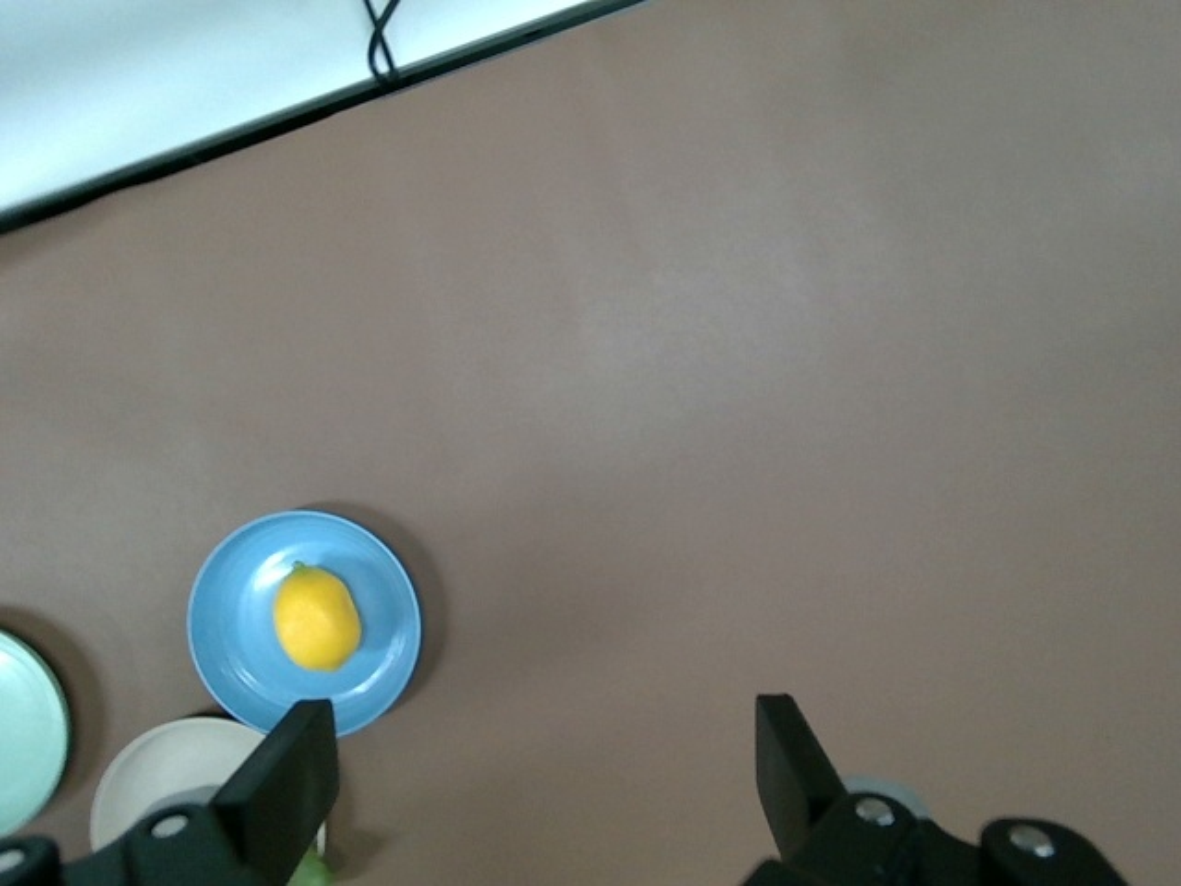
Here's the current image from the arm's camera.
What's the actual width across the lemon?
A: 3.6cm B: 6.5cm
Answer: B
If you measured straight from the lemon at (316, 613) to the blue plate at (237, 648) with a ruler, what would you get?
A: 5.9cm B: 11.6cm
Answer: B
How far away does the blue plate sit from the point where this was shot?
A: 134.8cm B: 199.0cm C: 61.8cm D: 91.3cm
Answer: C
